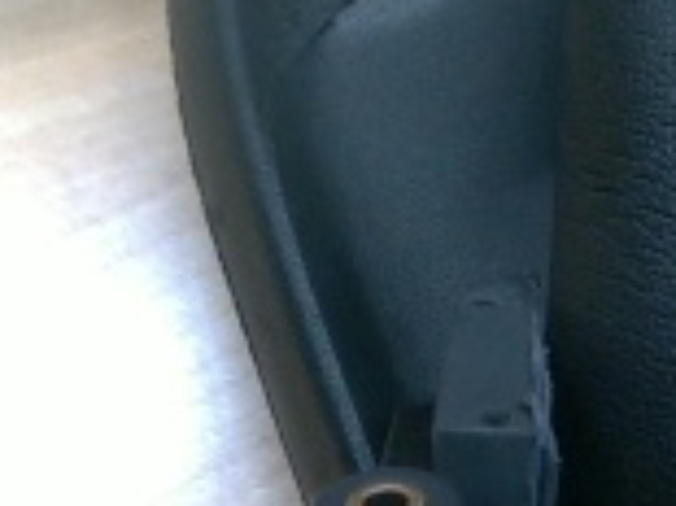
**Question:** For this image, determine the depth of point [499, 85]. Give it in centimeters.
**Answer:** 15 cm

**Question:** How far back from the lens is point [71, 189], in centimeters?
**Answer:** 18 cm

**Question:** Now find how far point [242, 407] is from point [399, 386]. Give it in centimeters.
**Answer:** 5 cm

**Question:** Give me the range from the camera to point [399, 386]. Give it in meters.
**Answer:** 0.12 m

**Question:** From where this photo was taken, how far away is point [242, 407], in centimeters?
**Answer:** 16 cm

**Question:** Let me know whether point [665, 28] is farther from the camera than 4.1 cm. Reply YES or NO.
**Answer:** YES

